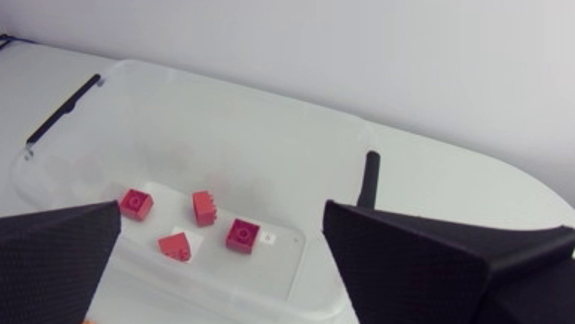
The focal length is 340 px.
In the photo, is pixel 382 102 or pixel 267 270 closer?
pixel 267 270

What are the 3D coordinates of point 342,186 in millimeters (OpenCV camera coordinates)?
(55, 25, 341)

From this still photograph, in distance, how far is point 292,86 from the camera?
0.582 metres

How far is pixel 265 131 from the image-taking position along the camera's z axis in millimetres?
335

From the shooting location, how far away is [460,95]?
20.38 inches

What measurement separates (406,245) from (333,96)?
52.9 centimetres

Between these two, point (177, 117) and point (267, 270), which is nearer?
point (177, 117)

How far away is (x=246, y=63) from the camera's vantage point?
1.870ft

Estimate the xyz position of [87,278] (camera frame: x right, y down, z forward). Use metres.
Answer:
(-0.049, 0.032, 0.073)

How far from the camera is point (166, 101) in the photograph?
339 mm

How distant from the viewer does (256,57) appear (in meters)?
0.556

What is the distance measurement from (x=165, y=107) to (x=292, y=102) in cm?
13.9

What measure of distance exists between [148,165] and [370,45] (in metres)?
0.369

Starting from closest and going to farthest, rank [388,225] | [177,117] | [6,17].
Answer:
[388,225], [177,117], [6,17]

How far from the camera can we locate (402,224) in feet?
0.244

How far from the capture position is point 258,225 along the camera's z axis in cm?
39.4

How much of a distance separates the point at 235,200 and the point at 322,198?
10.8 cm

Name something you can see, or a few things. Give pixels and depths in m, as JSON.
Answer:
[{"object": "red bricks", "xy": [202, 207], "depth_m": 0.390}]
